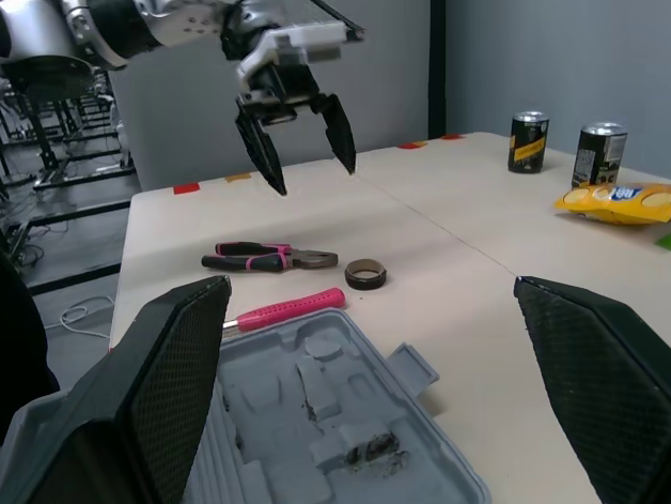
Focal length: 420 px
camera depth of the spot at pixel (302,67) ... 35.4 cm
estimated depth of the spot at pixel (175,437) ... 6.9 cm
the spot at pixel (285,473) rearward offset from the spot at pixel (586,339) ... 16.4 cm
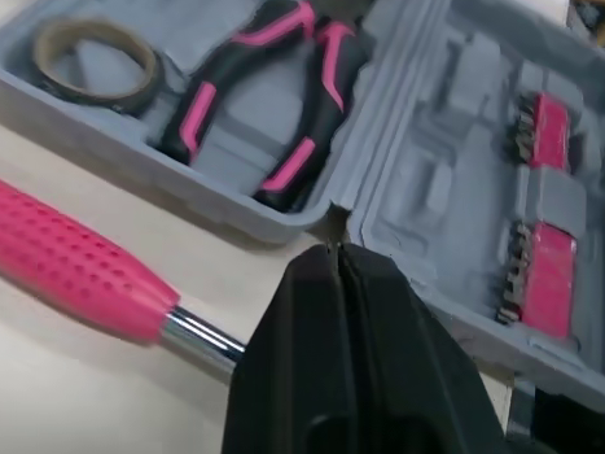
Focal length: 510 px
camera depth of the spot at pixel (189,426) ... 13.1 cm
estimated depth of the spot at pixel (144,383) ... 13.2 cm
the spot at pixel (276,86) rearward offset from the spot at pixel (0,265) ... 6.8 cm
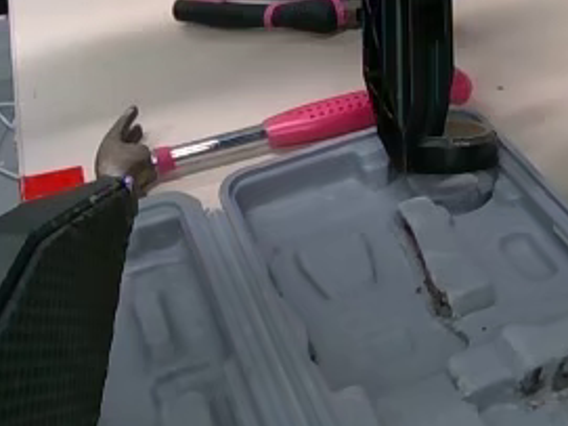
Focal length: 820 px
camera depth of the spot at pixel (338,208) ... 33.6 cm
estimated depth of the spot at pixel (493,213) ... 31.6 cm
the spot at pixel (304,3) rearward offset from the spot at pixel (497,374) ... 19.0 cm
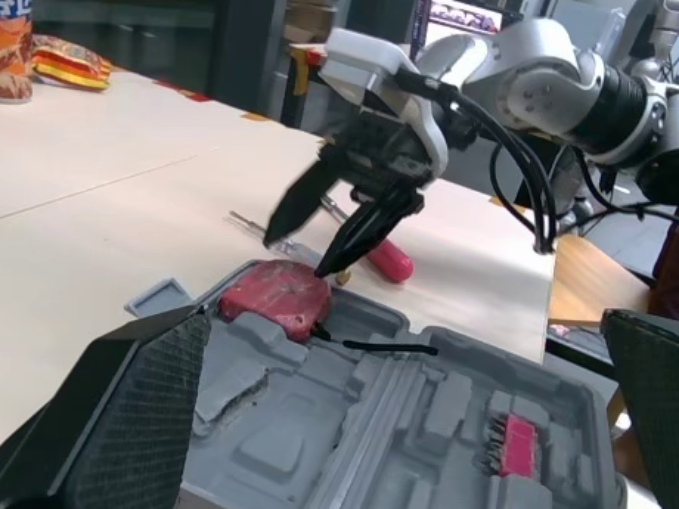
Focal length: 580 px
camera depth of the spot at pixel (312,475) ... 25.5 cm
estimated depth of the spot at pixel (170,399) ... 8.3 cm
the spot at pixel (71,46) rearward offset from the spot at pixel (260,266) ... 33.4 cm
